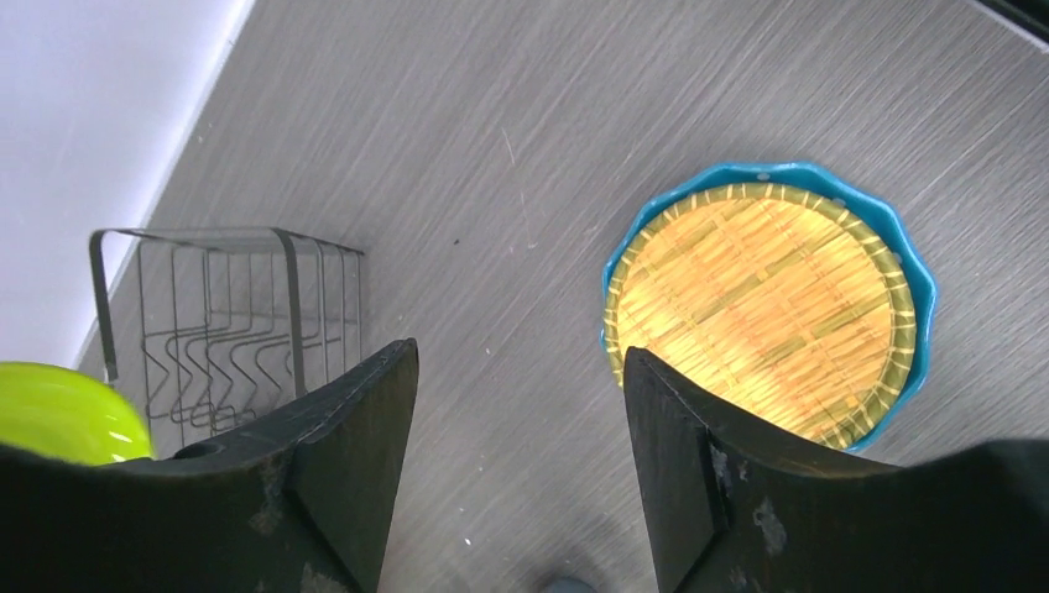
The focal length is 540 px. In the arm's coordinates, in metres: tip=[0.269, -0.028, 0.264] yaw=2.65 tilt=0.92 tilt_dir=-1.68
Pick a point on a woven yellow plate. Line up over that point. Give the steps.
Woven yellow plate: pixel (758, 290)
Going straight down, the gripper lands at: (676, 306)
Gap right in the image ≈ 0.051 m
Gap up in the image ≈ 0.011 m
Image right, in the arm's axes = (cos(yaw), sin(yaw)) = (cos(2.65), sin(2.65)) = (-0.882, 0.472)
Image up, in the arm's axes = (-sin(yaw), cos(yaw)) = (-0.472, -0.882)
Move = gap right × image right + gap up × image up = 0.051 × (-0.882, 0.472) + 0.011 × (-0.472, -0.882) = (-0.050, 0.014) m
New position = tip + move = (0.269, -0.028) + (-0.050, 0.014) = (0.219, -0.014) m
Length of the move = √((-0.050)² + 0.014²) = 0.052 m
Lined up before the move (within 0.02 m)? 0.052 ≥ 0.02, so no
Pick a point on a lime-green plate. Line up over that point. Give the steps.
Lime-green plate: pixel (71, 420)
Going straight down, the gripper lands at: (676, 306)
Gap right in the image ≈ -0.253 m
Gap up in the image ≈ -0.051 m
Image right, in the arm's axes = (cos(yaw), sin(yaw)) = (cos(2.65), sin(2.65)) = (-0.882, 0.472)
Image up, in the arm's axes = (-sin(yaw), cos(yaw)) = (-0.472, -0.882)
Move = gap right × image right + gap up × image up = -0.253 × (-0.882, 0.472) + (-0.051) × (-0.472, -0.882) = (0.247, -0.074) m
New position = tip + move = (0.269, -0.028) + (0.247, -0.074) = (0.516, -0.102) m
Length of the move = √(0.247² + (-0.074)²) = 0.258 m
Lined up before the move (within 0.02 m)? 0.258 ≥ 0.02, so no
